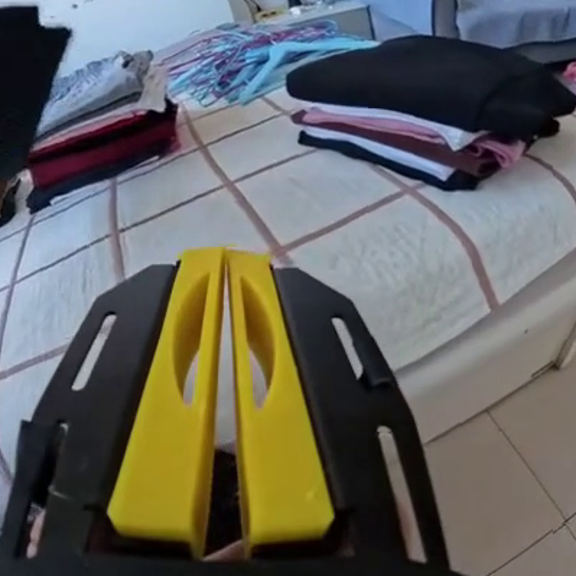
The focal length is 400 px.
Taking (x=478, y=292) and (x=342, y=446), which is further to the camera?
(x=478, y=292)

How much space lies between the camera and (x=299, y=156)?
22.66 inches

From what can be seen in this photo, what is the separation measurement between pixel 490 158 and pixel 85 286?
48.7 cm

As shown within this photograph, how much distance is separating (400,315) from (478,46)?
15.69 inches

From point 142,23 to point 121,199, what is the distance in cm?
177.2

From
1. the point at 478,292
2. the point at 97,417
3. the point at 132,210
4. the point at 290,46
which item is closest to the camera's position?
the point at 97,417

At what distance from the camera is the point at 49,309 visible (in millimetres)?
428

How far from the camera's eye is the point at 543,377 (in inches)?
32.99

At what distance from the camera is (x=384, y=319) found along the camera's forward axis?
14.84 inches

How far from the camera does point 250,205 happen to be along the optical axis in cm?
49.9

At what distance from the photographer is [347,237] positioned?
42.2 centimetres

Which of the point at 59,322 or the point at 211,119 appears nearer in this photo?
the point at 59,322

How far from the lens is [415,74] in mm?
436

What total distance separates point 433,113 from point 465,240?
0.137 meters

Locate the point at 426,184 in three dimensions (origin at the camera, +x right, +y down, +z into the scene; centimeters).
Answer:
(16.6, -12.2, 46.2)

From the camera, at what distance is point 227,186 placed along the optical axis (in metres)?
0.551

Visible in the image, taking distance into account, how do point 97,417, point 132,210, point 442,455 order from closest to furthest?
point 97,417 < point 132,210 < point 442,455

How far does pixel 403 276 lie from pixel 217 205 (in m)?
0.260

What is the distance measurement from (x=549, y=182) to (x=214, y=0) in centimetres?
210.3

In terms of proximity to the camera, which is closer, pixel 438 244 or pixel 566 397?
pixel 438 244

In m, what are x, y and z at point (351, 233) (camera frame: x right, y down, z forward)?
(0.068, -0.058, 0.426)

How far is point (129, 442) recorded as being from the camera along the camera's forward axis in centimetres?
6.7

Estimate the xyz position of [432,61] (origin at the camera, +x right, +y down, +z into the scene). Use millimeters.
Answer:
(189, -283, 456)
